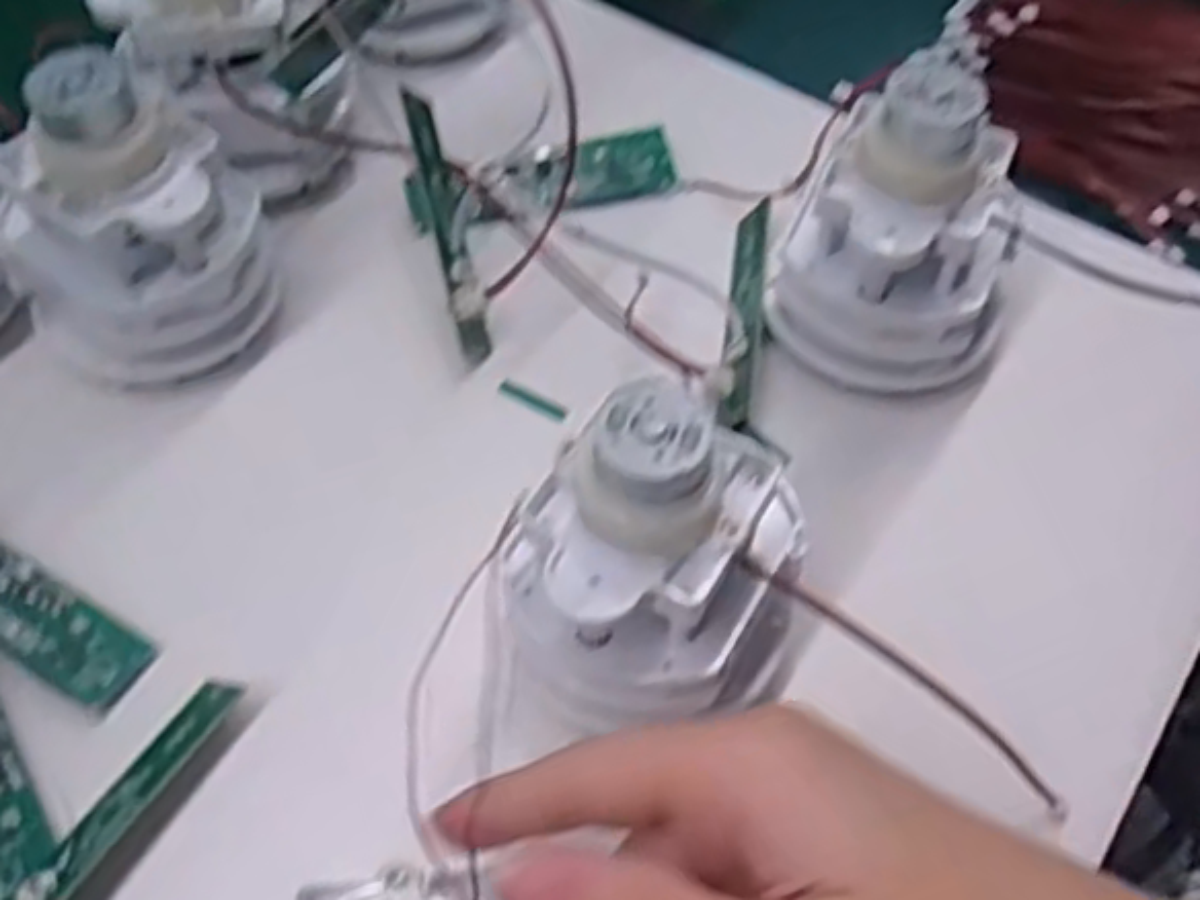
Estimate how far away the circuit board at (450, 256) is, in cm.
36.3
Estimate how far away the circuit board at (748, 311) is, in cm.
36.2
